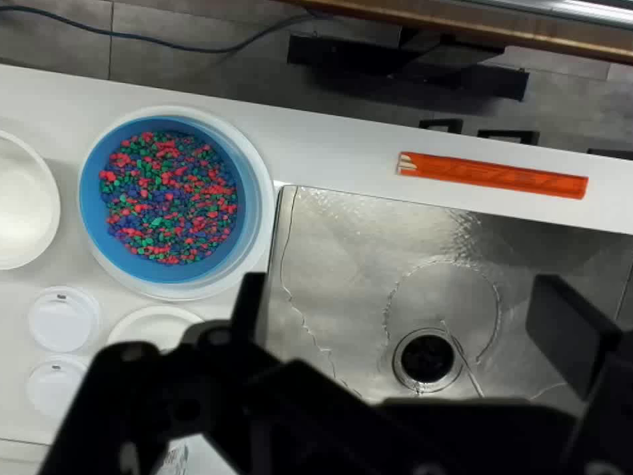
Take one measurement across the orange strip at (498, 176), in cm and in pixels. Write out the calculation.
Real size ≈ 22.6 cm
Edge pixels: (398, 162), (586, 189)
Apparent size = √((586 - 398)² + (189 - 162)²) = 190 px
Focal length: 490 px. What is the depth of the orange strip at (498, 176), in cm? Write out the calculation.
Distance from the camera = focal length × real size / apparent size = 490 × 22.6 / 190 = 58.3 cm
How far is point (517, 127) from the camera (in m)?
1.427
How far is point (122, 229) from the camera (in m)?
0.561
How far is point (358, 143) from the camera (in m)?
0.572
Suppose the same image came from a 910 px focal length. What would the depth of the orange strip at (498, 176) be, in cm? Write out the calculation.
Distance from the camera = focal length × real size / apparent size = 910 × 22.6 / 190 = 108.2 cm
